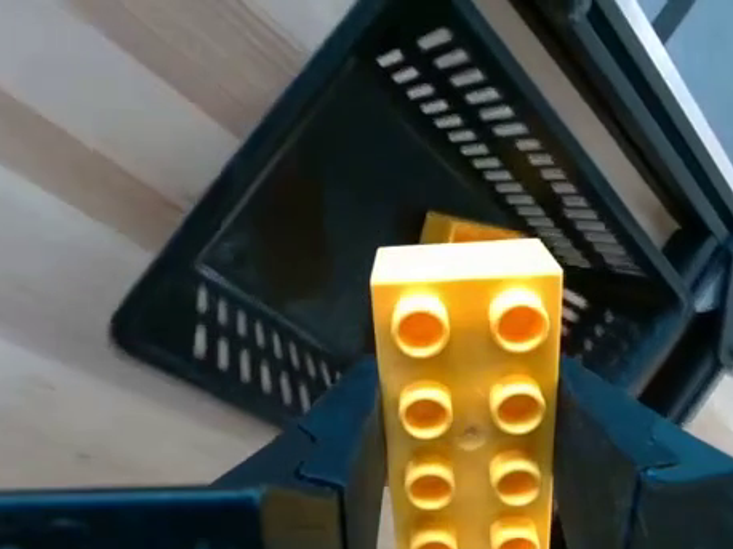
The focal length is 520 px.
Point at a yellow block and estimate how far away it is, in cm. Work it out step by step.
Pixel: (448, 229)
Endpoints: (423, 227), (501, 227)
Span in pixels = 501 - 423 = 78 px
Actual span ≈ 2.8 cm
Distance = focal length · actual span / span in pixels = 520 · 2.8 / 78 = 18.7 cm
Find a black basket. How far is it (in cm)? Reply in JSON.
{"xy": [412, 128], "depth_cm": 18.2}
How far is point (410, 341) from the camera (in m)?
0.085
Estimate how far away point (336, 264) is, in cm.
18.6
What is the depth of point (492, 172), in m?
0.186
